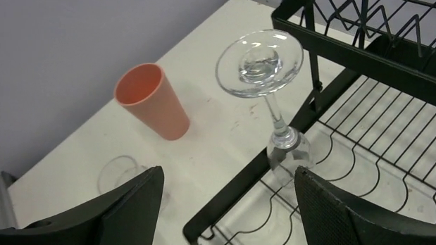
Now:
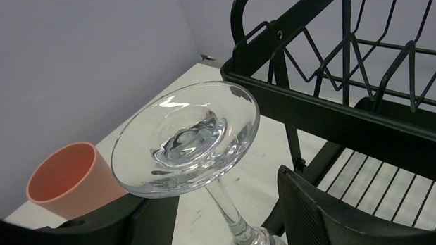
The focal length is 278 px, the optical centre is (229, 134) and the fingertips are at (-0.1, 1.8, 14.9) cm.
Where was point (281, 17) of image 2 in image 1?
out of view
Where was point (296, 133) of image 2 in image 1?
[316, 59]
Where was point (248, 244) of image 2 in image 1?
[283, 135]
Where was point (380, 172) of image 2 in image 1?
[383, 98]
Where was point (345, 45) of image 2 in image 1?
out of view
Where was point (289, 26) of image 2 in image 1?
out of view
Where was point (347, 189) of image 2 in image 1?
[353, 110]
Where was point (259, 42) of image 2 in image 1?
out of view
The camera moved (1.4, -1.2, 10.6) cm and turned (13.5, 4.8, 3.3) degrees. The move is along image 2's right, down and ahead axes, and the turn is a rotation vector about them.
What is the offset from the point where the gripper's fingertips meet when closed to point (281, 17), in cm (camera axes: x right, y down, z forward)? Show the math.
Match in image 1: out of view, so can't triangulate
Depth by eye ≈ 15.7 cm
Right of the camera = (x − centre x) × depth / focal length = (281 − 229) × 15.7 / 278 = 2.9 cm
Down from the camera = (y − centre y) × depth / focal length = (17 − 134) × 15.7 / 278 = -6.6 cm
From the fingertips = (right, down, depth) − fingertips = (2.9, -6.6, 15.7) − (-0.1, 1.8, 14.9) = (3.0, -8.4, 0.8) cm
Would the fingertips close on that exact spot? no
